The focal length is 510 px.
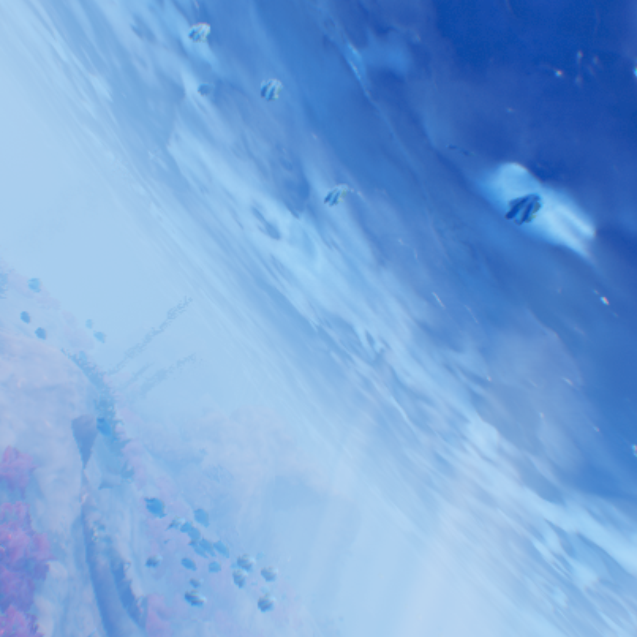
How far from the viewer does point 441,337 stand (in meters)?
15.7

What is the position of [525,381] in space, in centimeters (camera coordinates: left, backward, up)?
(-518, -1387, -160)

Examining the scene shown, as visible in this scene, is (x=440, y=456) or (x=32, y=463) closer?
(x=32, y=463)

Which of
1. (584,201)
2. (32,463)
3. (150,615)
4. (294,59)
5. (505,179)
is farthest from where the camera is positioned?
(150,615)

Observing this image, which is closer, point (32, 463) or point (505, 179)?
point (505, 179)

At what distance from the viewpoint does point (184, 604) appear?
68.5 ft

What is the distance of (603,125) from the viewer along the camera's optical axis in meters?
7.36

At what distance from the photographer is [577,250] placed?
30.6 feet

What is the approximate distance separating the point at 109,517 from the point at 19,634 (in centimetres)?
740

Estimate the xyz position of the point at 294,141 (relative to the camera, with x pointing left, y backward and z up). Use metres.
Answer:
(0.72, -13.82, 4.87)

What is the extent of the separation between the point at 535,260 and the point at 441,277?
3.14m

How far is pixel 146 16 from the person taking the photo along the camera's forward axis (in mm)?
15125

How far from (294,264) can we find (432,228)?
9879 mm

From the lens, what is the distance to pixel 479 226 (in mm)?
10745

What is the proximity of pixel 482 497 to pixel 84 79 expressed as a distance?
2929cm

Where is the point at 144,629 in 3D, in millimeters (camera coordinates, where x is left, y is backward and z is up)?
(5082, -14245, -8990)

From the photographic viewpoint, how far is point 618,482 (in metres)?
14.0

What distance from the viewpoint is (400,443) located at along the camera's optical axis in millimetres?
29007

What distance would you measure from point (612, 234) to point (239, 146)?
39.0 ft

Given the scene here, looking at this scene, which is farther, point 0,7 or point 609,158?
point 0,7

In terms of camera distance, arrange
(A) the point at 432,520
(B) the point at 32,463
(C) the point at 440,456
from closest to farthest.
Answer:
(B) the point at 32,463 < (C) the point at 440,456 < (A) the point at 432,520

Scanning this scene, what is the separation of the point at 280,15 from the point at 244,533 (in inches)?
1084

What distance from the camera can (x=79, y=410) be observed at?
61.7 ft
